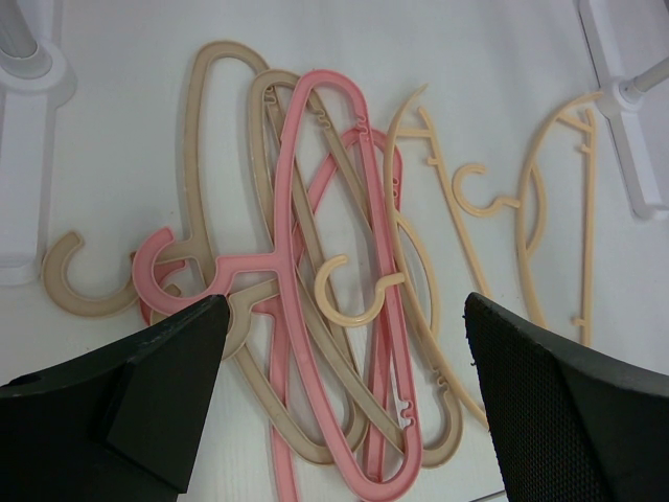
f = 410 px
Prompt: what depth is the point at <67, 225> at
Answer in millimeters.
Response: 338mm

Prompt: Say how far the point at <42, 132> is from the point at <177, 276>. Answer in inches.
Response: 6.4in

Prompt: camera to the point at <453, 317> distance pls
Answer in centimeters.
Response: 42.8cm

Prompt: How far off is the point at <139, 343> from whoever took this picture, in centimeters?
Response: 9.7cm

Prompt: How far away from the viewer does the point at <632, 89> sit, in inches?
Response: 22.1in

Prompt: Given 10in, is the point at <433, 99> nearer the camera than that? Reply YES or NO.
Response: NO

